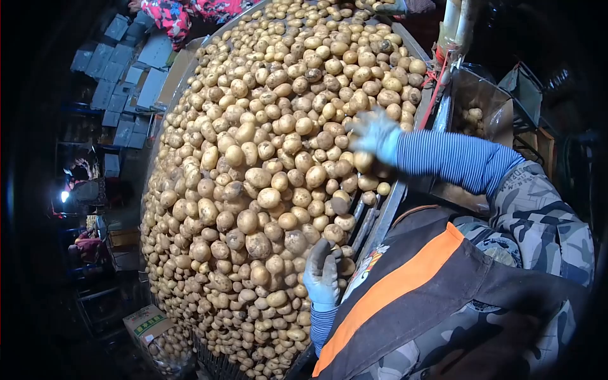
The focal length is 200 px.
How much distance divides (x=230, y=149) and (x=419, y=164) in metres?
0.39

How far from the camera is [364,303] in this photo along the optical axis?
18.3 centimetres

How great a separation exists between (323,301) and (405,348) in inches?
8.63

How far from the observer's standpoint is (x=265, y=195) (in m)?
0.39

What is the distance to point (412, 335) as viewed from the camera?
0.11 meters

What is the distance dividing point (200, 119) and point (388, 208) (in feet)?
1.73

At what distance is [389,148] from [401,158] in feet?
0.10

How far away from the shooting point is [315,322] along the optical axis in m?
0.31

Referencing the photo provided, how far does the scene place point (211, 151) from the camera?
1.392ft

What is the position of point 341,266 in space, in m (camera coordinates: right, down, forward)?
(0.076, 0.178, 0.447)

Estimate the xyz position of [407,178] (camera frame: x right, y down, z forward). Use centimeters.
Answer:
(22.0, -3.5, 39.9)

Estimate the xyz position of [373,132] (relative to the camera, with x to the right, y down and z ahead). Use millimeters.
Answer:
(121, -116, 347)

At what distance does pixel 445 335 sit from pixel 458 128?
2.211 ft

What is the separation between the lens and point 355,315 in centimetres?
18.3

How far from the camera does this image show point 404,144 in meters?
0.33

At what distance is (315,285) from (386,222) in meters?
0.21

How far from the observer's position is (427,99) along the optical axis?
37.7 cm

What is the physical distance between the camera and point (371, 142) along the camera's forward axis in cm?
34.7
